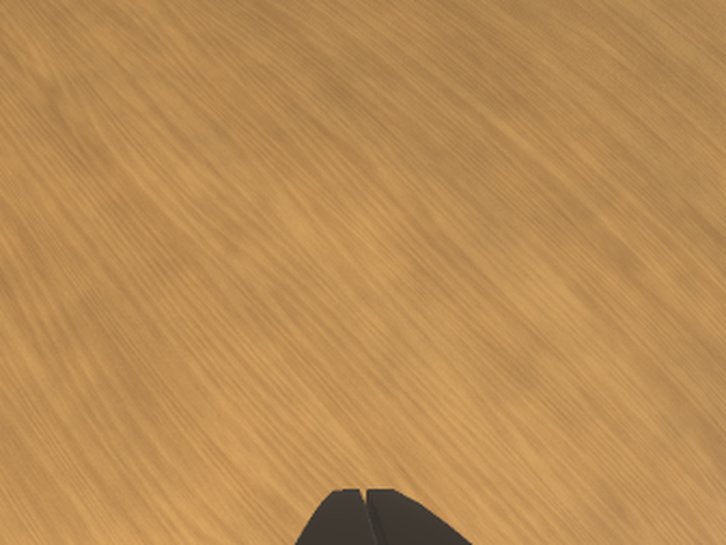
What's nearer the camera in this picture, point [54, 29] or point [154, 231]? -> point [154, 231]
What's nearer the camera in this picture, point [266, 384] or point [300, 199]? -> point [266, 384]
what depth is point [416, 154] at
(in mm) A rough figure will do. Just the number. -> 287
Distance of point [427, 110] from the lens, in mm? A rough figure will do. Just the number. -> 304
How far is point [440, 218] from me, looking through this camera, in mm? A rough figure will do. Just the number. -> 271
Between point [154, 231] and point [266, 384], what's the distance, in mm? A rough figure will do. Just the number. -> 70
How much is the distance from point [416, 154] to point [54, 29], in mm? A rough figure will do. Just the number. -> 177
